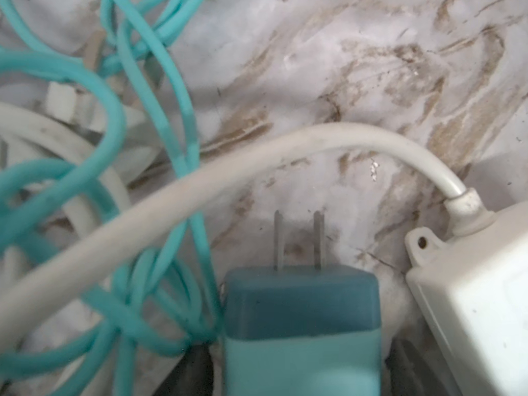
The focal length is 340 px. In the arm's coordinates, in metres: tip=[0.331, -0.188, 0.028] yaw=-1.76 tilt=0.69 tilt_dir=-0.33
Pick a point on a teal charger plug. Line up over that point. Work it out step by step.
Teal charger plug: pixel (301, 355)
Going straight down, the gripper lands at: (301, 359)
Gap right in the picture ≈ -0.002 m
Gap up in the picture ≈ 0.005 m
Picture right, in the arm's axes = (cos(yaw), sin(yaw)) = (cos(-1.76), sin(-1.76)) = (-0.188, -0.982)
Picture up, in the arm's axes = (-sin(yaw), cos(yaw)) = (0.982, -0.188)
Move = gap right * picture right + gap up * picture up = -0.002 * (-0.188, -0.982) + 0.005 * (0.982, -0.188) = (0.005, 0.001) m
New position = tip + move = (0.331, -0.188) + (0.005, 0.001) = (0.336, -0.187) m
Length of the move = sqrt(0.005^2 + 0.001^2) = 0.005 m
Lined up already (within 0.02 m)? 0.005 < 0.02, so yes
